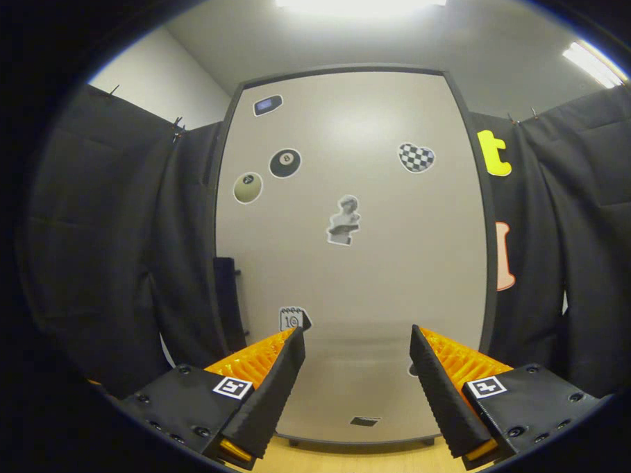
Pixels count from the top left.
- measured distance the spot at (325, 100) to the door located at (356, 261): 27.6 centimeters.
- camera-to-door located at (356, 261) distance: 25.3 centimeters.
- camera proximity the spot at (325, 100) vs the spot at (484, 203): The spot at (484, 203).
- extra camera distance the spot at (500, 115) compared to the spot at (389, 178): 43.9 centimeters.
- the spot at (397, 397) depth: 22.8 centimeters.
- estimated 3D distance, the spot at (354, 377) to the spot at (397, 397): 8.5 centimeters.
